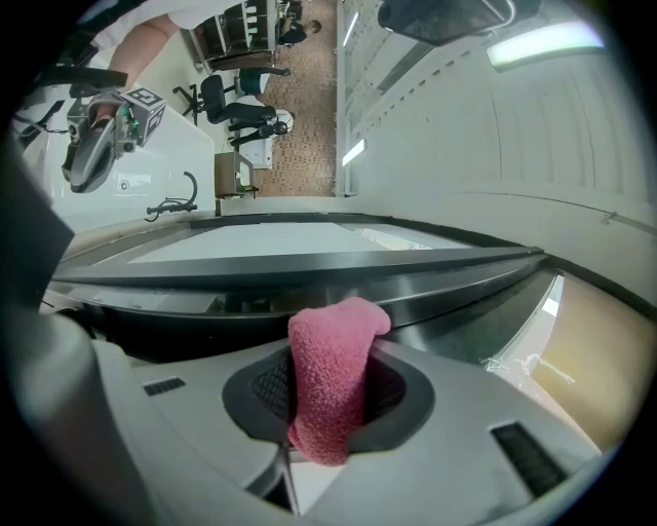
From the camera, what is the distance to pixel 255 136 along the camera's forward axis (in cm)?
229.3

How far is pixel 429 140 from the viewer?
1.28 meters

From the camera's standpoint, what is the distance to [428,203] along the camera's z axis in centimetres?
136.2

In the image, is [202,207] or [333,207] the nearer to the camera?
[202,207]

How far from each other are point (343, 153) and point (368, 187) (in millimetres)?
1353

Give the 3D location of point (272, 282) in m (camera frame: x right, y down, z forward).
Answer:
(-0.057, 0.026, 0.150)

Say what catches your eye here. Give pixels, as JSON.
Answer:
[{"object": "pink terry cloth", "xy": [332, 353]}]

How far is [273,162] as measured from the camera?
320.1 cm

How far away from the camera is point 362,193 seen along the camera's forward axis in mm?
2869

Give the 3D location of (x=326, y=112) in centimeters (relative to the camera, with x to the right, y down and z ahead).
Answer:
(-6.7, -354.3, 301.6)

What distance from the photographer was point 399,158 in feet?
5.87

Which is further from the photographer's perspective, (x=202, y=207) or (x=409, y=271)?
(x=202, y=207)

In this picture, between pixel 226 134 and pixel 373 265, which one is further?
pixel 226 134

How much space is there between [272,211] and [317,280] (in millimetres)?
2547

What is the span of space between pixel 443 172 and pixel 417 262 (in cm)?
160.3

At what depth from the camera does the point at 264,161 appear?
2902 mm

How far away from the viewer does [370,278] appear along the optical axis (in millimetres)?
172

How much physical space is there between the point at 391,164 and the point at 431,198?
3.244ft
